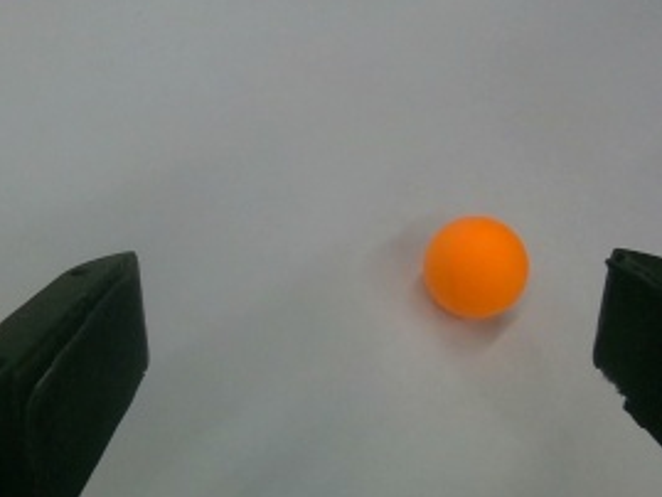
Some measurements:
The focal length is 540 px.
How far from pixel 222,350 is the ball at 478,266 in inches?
3.9 in
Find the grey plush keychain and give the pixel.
Not visible
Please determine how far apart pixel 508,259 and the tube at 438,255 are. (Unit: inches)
Tube not found
